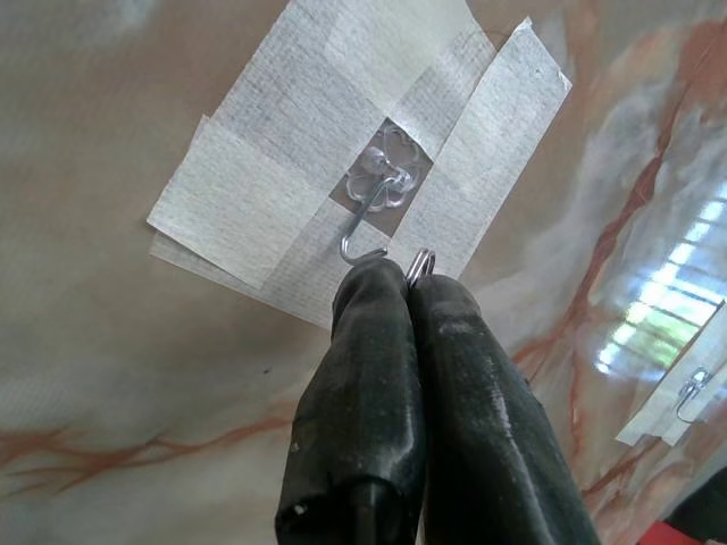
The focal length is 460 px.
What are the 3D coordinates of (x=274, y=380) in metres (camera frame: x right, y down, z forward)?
(-0.028, 0.038, 0.146)

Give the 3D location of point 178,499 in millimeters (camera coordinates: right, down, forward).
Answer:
(-60, 79, 150)

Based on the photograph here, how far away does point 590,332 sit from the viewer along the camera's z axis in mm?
221

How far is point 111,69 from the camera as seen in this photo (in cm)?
8.9

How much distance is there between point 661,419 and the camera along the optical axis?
1.005ft

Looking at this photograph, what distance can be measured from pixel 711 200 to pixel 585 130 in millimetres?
110

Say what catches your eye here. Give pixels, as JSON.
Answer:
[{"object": "silver key ring", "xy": [420, 261]}]

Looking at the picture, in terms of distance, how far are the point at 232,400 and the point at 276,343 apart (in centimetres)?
2.3

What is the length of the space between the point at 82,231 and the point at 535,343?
0.18 metres

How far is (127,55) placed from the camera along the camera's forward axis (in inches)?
3.50

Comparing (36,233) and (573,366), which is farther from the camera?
(573,366)

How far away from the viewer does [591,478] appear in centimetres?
29.6

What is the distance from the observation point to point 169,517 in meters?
0.15

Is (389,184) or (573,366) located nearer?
(389,184)

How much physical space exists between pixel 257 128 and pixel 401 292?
0.05m

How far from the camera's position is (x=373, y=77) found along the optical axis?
0.375 ft

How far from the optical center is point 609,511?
337 mm

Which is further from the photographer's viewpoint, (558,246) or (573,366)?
(573,366)
